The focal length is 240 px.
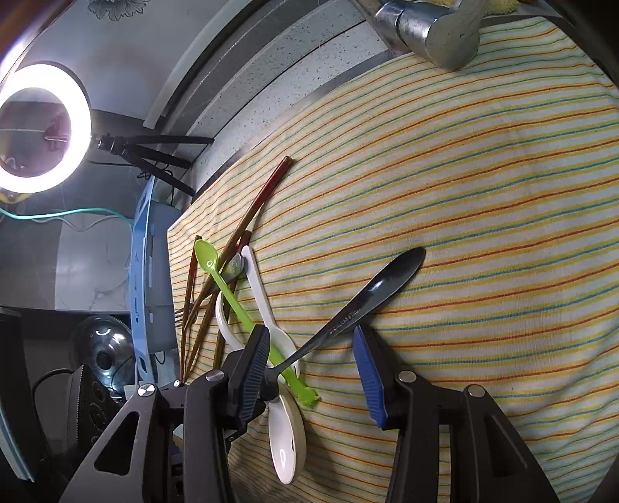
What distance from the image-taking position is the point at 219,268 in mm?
200

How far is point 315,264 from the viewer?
0.144m

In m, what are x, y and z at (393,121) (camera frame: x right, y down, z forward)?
(0.047, -0.085, 0.112)

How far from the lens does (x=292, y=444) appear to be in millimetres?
126

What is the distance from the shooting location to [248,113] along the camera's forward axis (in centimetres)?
29.9

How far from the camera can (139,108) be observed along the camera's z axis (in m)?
0.290

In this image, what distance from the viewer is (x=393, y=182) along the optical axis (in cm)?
11.3

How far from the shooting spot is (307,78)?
0.725 feet

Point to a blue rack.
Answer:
[141,279]

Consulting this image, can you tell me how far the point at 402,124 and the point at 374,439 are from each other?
17.7cm

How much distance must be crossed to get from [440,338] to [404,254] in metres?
0.043

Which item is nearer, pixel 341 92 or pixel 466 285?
pixel 466 285

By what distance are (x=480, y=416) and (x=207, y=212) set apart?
0.955ft

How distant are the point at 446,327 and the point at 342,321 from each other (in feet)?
0.177

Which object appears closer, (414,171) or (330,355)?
(414,171)

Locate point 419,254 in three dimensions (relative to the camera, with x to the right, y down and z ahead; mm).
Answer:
(50, -7, 102)

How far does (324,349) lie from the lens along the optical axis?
13.4 centimetres

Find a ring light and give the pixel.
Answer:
[39, 128]

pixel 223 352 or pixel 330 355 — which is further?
pixel 223 352
